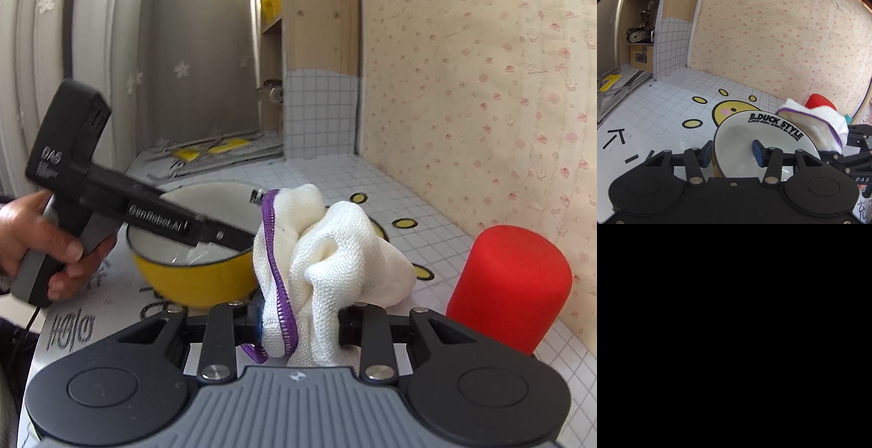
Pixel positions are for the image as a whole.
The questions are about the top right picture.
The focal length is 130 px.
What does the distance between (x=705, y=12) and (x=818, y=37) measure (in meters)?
0.319

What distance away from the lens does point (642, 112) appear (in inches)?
7.16

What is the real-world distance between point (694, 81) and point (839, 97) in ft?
1.446

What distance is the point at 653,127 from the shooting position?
168mm

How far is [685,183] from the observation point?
0.056 meters

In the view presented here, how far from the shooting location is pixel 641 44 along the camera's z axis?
256 mm

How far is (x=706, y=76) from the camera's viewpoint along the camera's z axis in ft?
1.176

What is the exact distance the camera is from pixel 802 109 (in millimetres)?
144

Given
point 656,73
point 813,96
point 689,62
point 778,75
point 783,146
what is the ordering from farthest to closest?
point 689,62, point 778,75, point 656,73, point 813,96, point 783,146

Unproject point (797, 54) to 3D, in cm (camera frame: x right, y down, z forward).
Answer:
(17.1, -15.3, 28.3)

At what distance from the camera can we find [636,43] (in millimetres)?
255

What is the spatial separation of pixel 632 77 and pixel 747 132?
338mm

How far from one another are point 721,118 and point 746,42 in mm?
221

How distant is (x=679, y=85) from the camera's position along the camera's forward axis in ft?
0.933

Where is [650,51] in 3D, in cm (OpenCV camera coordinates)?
(-22.9, -16.9, 26.8)

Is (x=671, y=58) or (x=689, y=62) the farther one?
(x=689, y=62)

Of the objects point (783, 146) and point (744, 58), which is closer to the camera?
point (783, 146)
